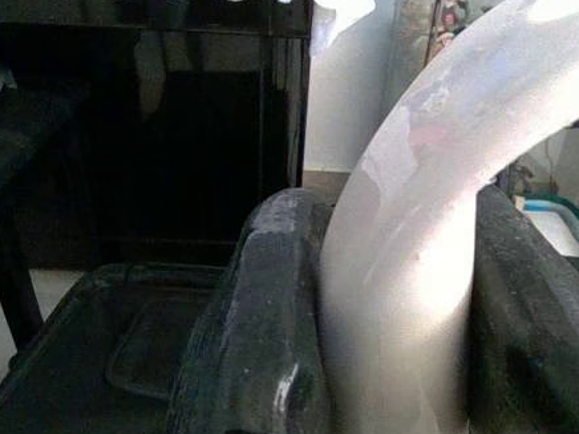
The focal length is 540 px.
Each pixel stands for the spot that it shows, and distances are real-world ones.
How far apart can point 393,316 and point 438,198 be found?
1.5 cm

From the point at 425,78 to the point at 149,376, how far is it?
717 millimetres

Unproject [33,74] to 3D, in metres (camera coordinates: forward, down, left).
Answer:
(0.837, -0.222, 0.397)

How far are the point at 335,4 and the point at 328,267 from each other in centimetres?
51.0

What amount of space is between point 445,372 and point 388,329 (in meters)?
0.011

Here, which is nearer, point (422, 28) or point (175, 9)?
point (175, 9)

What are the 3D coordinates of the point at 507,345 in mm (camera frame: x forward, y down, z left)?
(57, 14, -24)

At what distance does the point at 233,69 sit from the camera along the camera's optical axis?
87.6 cm

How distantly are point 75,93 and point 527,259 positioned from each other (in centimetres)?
87.3

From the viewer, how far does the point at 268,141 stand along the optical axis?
943mm

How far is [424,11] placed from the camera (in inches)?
44.65

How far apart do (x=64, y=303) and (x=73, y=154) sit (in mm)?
231

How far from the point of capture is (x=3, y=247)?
710 mm

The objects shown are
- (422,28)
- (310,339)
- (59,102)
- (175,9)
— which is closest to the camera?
(310,339)

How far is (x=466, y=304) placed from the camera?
2.50 inches

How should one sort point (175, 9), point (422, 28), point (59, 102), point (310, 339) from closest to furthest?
point (310, 339), point (175, 9), point (59, 102), point (422, 28)

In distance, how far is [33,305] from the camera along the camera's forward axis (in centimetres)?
82.2

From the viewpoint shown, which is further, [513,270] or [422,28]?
[422,28]

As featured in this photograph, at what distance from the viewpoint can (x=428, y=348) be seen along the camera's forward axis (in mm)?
62

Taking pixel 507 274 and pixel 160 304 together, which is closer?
pixel 507 274

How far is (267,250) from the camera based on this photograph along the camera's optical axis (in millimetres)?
70

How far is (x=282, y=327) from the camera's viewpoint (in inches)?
2.28

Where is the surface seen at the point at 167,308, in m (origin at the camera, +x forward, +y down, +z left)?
(0.825, 0.139, 0.185)
